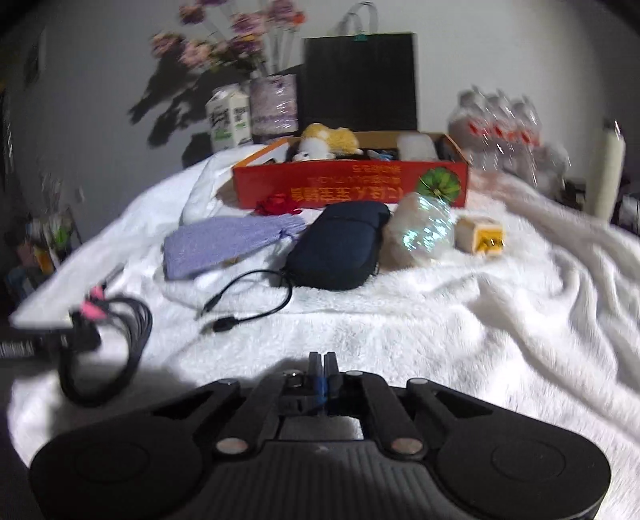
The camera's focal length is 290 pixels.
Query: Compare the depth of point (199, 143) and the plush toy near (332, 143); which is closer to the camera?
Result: the plush toy near (332, 143)
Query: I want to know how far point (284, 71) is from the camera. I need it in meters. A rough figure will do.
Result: 0.61 meters
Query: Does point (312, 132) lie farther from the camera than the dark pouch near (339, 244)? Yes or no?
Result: yes
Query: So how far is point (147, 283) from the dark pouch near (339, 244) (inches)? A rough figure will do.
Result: 8 inches
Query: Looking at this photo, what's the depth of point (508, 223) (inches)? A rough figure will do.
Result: 12 inches
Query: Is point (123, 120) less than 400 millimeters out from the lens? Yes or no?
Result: no
